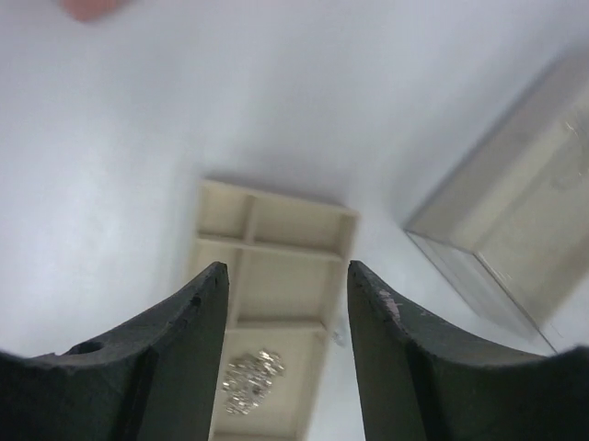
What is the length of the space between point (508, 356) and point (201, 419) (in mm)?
76

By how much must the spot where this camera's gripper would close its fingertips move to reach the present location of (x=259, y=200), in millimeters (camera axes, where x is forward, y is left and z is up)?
(187, 27, 36)

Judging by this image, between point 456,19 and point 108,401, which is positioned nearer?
point 108,401

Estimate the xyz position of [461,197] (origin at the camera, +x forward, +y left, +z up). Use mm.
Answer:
(336, -141, 19)

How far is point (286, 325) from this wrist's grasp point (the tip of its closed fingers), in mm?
221

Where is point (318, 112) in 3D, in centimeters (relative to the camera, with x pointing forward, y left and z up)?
(33.8, -2.1, 9.2)

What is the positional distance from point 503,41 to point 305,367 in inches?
14.06

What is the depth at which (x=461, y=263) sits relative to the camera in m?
0.313

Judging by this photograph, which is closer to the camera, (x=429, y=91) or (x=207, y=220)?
(x=207, y=220)

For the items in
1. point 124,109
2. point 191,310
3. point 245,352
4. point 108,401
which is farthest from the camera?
point 245,352

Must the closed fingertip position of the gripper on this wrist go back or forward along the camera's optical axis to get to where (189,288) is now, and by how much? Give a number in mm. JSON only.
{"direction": "back", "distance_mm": 36}

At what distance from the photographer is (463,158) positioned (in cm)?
37.8

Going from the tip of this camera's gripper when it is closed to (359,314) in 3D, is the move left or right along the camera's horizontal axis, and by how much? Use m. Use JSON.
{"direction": "right", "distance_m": 0.023}

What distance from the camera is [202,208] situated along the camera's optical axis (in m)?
0.325

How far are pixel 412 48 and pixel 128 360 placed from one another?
0.361 meters

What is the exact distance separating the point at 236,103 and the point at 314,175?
8.9 centimetres

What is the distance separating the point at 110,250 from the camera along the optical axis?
1.026ft

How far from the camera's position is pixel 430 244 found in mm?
342

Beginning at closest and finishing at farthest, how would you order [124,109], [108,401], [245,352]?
[108,401] < [124,109] < [245,352]

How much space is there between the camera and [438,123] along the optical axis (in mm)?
366

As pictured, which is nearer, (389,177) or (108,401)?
(108,401)

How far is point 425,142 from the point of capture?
1.201 feet

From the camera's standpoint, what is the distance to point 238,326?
13.65 inches

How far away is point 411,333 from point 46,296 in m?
0.314

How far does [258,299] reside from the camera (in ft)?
1.144

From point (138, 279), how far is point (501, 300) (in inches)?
11.47

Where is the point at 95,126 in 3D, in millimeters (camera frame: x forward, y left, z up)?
(297, 150, 71)
